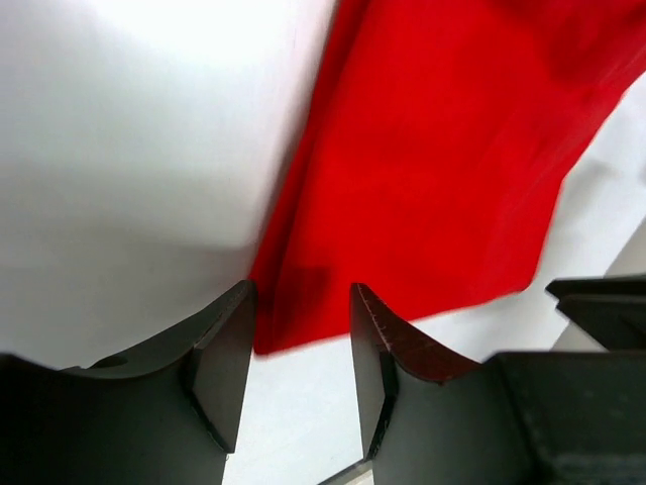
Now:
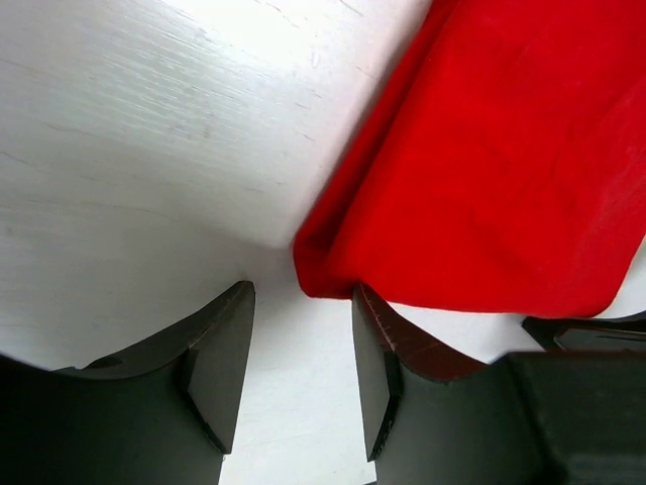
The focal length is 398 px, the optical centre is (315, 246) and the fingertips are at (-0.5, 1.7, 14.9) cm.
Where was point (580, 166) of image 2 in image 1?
[477, 196]
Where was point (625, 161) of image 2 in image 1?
[512, 180]
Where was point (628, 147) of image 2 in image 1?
[511, 170]
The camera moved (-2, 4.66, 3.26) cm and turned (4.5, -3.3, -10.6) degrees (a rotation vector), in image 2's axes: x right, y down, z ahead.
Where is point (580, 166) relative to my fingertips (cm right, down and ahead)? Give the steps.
Match in image 1: (477, 196)
Lens distortion: small
Corrected for the turn = (477, 196) rotated by (-4.5, 3.3, 10.6) degrees = (507, 260)
Parallax in y = 260 - 166 = 94 px
Pixels from centre = 260 - 246 = 14 px
Depth = (focal length * move down - pixels from centre * move ahead) / parallax = (398 * 4.66 - 14 * 3.26) / 94 = (1854.68 - 45.64) / 94 = 1809.04 / 94 = 19.2 cm
Right of the camera ≈ 13.0 cm
Down from the camera ≈ -3.9 cm
Offset = (right, down, depth) - fingertips = (13.0, -3.9, 19.2) - (-0.5, 1.7, 14.9) = (13.5, -5.6, 4.3) cm
Would closing now pinch that exact spot? no
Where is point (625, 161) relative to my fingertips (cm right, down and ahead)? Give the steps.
Match in image 1: (512, 180)
Lens distortion: small
Corrected for the turn = (512, 180) rotated by (-4.5, 3.3, 10.6) degrees = (546, 250)
Parallax in y = 250 - 161 = 89 px
Pixels from centre = 250 - 246 = 4 px
Depth = (focal length * move down - pixels from centre * move ahead) / parallax = (398 * 4.66 - 4 * 3.26) / 89 = (1854.68 - 13.04) / 89 = 1841.64 / 89 = 20.7 cm
Right of the camera ≈ 16.4 cm
Down from the camera ≈ -4.5 cm
Offset = (right, down, depth) - fingertips = (16.4, -4.5, 20.7) - (-0.5, 1.7, 14.9) = (16.9, -6.2, 5.8) cm
Would closing now pinch that exact spot? no
